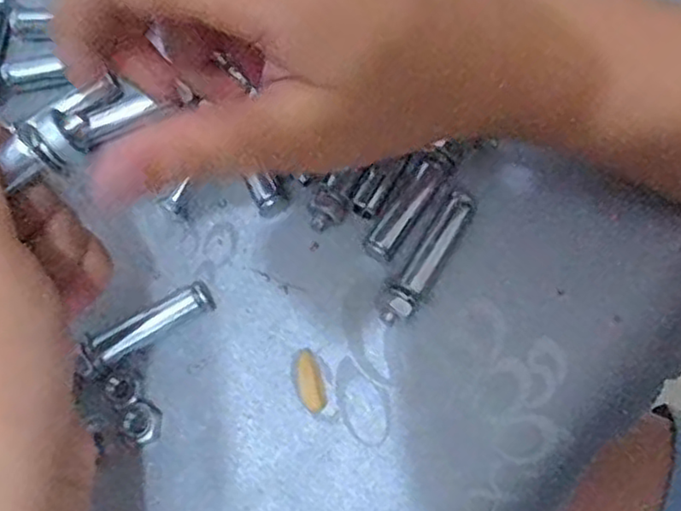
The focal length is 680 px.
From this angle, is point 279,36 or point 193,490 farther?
point 193,490

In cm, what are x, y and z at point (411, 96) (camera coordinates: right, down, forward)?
(1.9, -4.3, 18.3)

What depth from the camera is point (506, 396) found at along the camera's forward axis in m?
0.234

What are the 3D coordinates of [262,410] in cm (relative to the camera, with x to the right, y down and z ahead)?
(-2.7, 5.3, 23.6)

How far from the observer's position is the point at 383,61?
0.172 m

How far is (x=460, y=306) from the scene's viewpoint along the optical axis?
242mm

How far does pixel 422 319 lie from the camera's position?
0.792 feet

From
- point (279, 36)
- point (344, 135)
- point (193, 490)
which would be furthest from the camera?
point (193, 490)

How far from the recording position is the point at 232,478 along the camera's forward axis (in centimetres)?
23.0

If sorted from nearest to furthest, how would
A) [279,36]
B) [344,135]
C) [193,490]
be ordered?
[279,36], [344,135], [193,490]

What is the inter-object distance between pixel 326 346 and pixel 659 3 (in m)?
0.154

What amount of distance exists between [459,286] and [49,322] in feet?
0.454

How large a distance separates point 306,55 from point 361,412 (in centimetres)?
12.5

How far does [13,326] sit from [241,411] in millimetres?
100

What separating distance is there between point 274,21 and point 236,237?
0.112 meters

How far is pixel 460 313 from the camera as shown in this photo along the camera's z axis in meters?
0.242

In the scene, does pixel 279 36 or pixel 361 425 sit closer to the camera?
pixel 279 36

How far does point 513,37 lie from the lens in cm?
18.6

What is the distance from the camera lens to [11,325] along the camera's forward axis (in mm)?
153

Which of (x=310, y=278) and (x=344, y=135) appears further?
(x=310, y=278)

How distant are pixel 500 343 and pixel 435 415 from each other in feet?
0.111

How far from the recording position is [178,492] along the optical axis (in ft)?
0.753

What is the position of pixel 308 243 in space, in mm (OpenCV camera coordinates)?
(-12, -5, 253)
